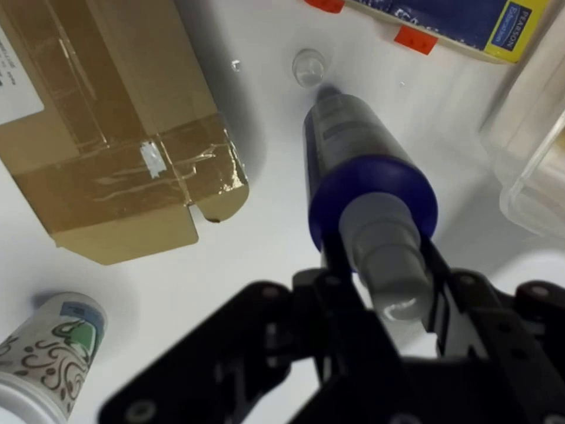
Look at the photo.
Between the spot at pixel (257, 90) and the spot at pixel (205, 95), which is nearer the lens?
The spot at pixel (205, 95)
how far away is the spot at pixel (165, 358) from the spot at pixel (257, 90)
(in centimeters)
Roughly 25.8 centimetres
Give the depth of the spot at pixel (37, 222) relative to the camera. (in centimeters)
Roughly 37.0 centimetres
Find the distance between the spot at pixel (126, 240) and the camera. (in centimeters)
Roughly 32.4 centimetres
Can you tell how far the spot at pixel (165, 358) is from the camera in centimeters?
Roughly 9.5 centimetres
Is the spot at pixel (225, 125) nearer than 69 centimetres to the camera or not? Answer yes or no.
Yes
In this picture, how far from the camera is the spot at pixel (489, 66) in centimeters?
Roughly 31.2 centimetres
